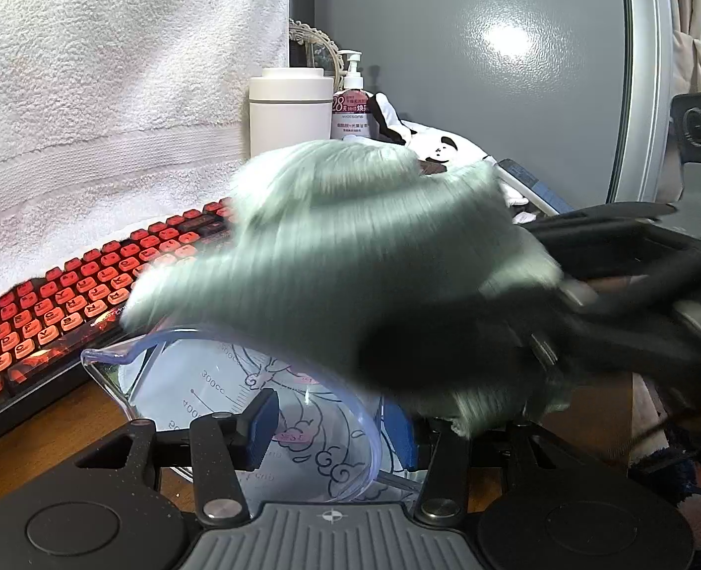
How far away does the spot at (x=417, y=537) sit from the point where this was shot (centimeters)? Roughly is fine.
Roughly 5 centimeters from the viewpoint.

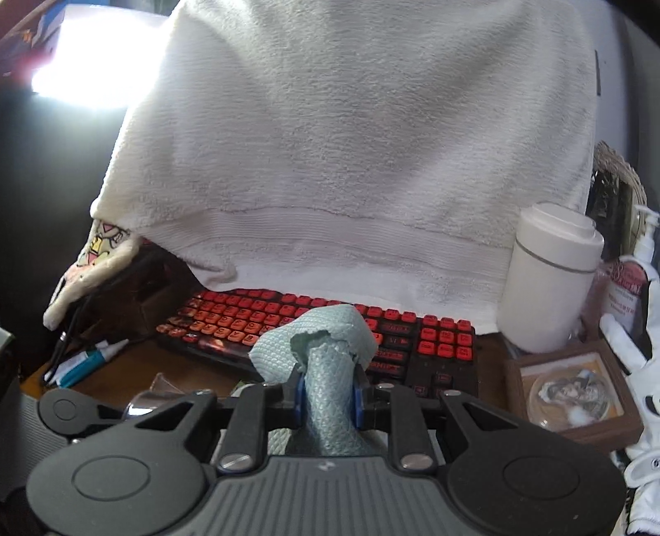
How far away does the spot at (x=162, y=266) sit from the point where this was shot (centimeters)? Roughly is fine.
Roughly 34 centimeters from the viewpoint.

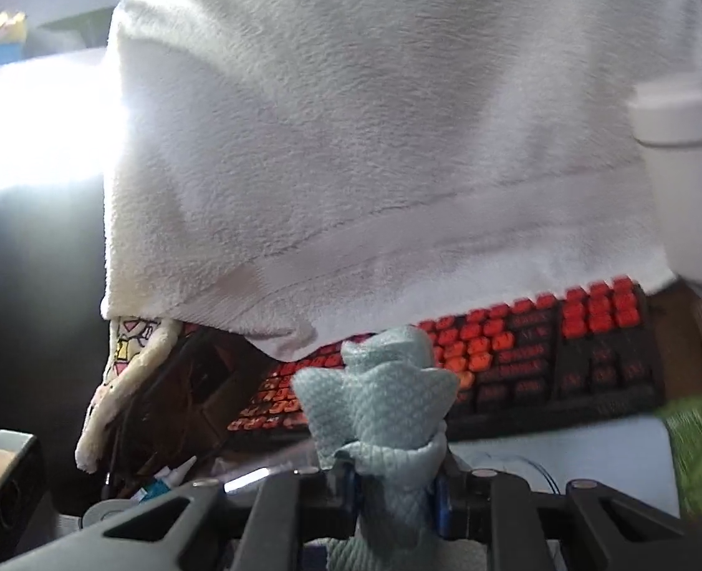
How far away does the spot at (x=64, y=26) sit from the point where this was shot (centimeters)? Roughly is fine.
Roughly 55 centimeters from the viewpoint.

